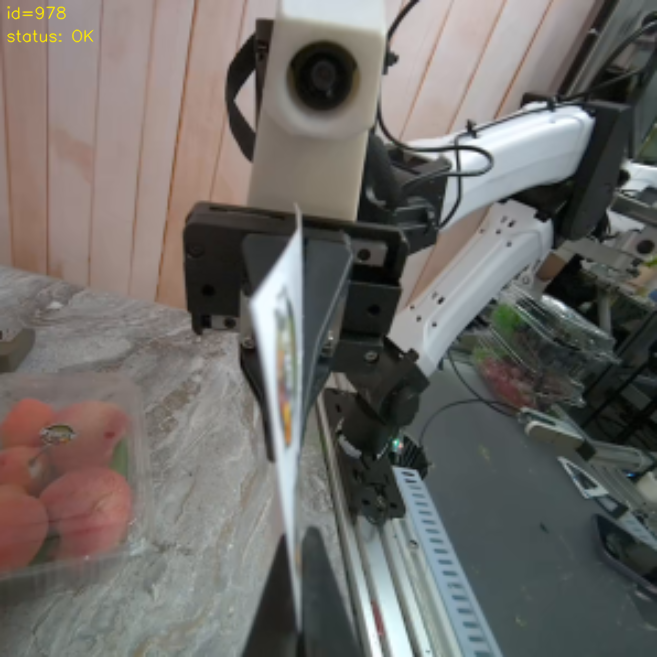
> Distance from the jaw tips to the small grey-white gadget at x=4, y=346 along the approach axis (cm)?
29.1 cm
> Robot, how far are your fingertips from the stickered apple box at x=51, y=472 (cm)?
27.4 cm
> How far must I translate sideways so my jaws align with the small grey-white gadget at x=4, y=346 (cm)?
left: 32.1 cm
